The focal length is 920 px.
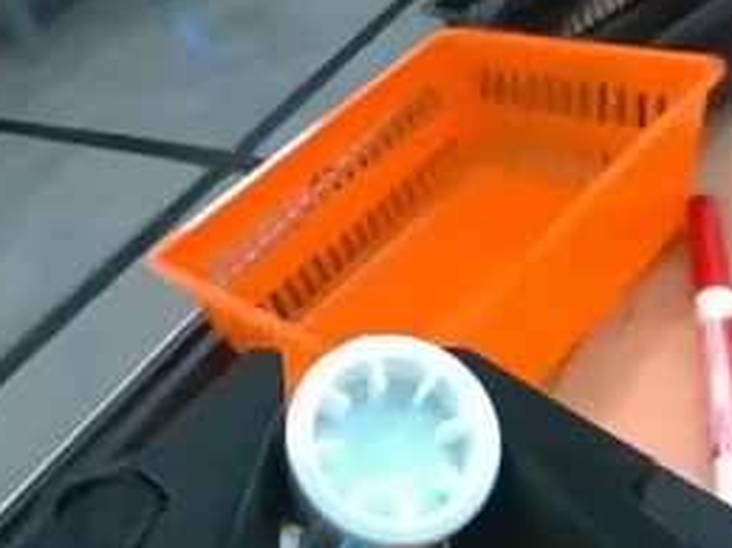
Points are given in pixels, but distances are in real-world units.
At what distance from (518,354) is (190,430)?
7.00 inches

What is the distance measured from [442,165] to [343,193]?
1.92 inches

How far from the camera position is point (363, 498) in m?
0.083

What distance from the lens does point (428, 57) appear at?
0.347 meters

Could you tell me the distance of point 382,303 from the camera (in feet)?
1.051

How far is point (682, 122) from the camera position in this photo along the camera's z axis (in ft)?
0.894

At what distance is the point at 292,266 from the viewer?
319mm

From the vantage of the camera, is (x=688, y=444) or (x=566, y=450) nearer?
(x=566, y=450)

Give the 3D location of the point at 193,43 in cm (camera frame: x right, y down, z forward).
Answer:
(-57.4, -76.2, 296.6)

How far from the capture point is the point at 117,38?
127.08 inches

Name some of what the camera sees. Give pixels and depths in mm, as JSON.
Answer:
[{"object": "marker", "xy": [394, 439], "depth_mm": 87}]

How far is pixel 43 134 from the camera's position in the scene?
9.057ft

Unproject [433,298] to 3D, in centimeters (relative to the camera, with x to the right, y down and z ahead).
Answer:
(2.2, 0.8, 31.6)

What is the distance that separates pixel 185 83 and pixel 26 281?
90.5 cm

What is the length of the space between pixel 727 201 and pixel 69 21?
3.617 meters

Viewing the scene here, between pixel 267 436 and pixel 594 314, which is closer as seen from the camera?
pixel 267 436

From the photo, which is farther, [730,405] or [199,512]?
[730,405]

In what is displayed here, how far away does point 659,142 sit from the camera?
0.266 m
